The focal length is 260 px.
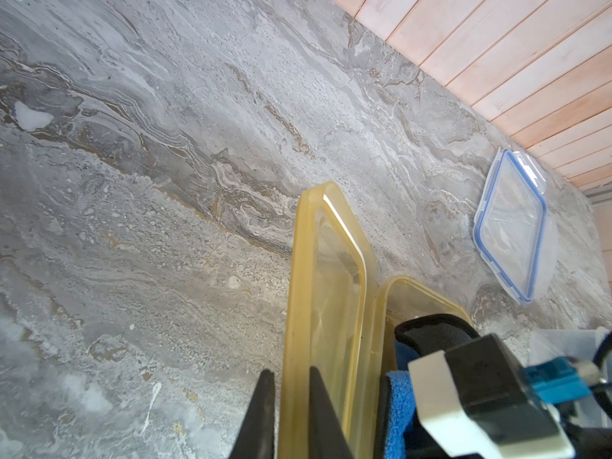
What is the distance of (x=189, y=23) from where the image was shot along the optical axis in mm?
247

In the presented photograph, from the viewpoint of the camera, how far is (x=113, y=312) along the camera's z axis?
17.0 centimetres

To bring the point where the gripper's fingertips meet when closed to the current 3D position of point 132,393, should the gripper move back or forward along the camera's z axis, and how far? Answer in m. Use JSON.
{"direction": "forward", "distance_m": 0.071}

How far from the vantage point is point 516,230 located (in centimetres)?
45.4

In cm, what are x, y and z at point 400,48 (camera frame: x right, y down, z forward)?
(15.3, -27.8, 43.7)

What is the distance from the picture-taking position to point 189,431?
17.5 centimetres

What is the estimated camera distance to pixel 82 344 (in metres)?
0.158

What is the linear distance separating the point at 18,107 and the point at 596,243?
978 millimetres

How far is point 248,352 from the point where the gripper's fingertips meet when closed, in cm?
12.7

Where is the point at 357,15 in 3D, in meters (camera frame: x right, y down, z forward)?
(0.075, -0.300, 0.397)

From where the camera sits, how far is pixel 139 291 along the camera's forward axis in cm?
18.0

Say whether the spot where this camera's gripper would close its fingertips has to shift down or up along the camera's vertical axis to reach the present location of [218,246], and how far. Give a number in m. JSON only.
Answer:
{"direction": "up", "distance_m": 0.039}

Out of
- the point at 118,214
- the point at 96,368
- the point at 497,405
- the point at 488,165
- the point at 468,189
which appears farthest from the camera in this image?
the point at 488,165

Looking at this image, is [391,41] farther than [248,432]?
Yes

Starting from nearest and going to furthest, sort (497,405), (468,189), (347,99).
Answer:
(497,405) → (347,99) → (468,189)

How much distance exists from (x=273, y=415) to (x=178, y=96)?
0.247 m

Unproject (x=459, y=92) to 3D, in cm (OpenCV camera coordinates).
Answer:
(28.2, -23.7, 49.7)

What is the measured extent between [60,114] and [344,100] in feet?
0.914

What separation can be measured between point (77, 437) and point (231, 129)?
0.239 meters

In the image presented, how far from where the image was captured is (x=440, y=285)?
1.097ft

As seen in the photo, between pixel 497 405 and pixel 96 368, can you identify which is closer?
pixel 497 405

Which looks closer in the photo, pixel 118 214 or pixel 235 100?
pixel 118 214

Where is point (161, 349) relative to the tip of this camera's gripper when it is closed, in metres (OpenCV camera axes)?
(-0.099, 0.028, 0.084)

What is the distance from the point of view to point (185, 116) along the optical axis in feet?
0.738

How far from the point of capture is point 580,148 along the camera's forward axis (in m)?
0.610

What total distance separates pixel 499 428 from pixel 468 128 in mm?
466

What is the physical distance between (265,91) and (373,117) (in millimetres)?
150
